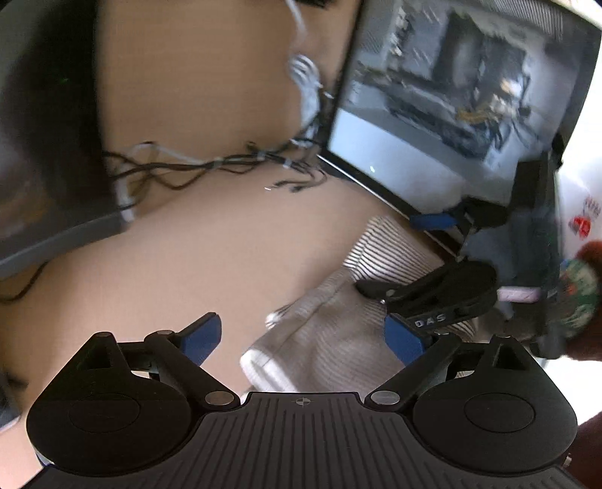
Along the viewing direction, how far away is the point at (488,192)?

The point at (488,192) sits about 29.6 centimeters away.

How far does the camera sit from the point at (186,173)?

Depth: 38.6 centimeters.

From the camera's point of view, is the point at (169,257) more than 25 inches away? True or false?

false

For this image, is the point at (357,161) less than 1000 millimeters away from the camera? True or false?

true

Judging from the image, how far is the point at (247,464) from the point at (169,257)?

Best guess: 26.9 centimeters.

